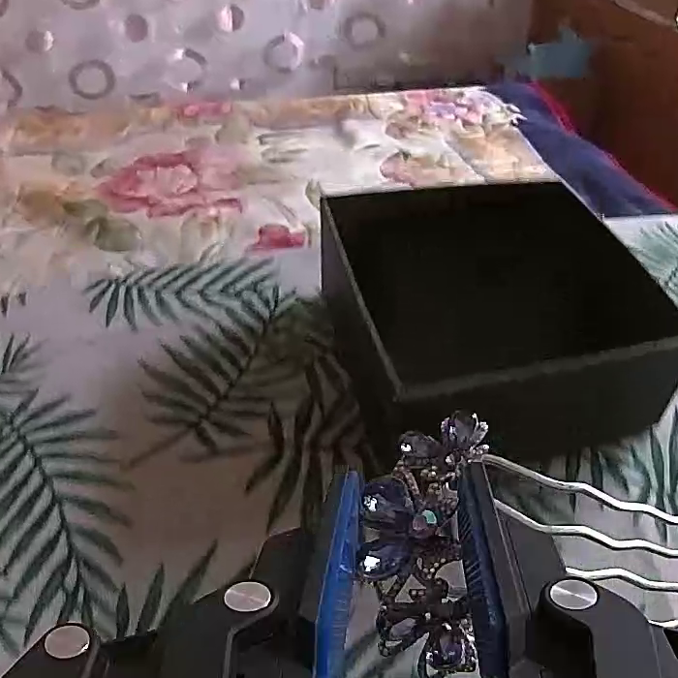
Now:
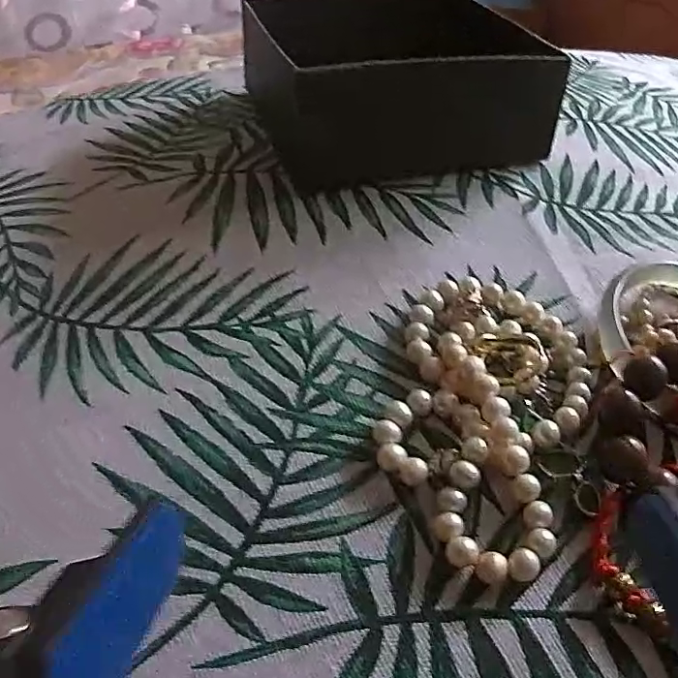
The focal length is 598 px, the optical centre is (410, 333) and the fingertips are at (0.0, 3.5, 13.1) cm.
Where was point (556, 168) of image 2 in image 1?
[666, 435]
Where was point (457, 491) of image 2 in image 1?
out of view
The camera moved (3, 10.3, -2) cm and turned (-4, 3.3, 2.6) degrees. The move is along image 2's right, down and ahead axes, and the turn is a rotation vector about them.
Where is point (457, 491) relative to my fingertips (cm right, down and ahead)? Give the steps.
Match in image 1: out of view, so can't triangulate
Estimated depth ≈ 14.7 cm
Right of the camera = (x - centre x) · depth / focal length = (457 - 410) · 14.7 / 598 = 1.2 cm
Down from the camera = (y - centre y) · depth / focal length = (491 - 333) · 14.7 / 598 = 3.9 cm
From the fingertips = (right, down, depth) - fingertips = (1.2, 3.9, 14.7) - (0.0, 3.5, 13.1) = (1.2, 0.4, 1.6) cm
Between the fingers? maybe
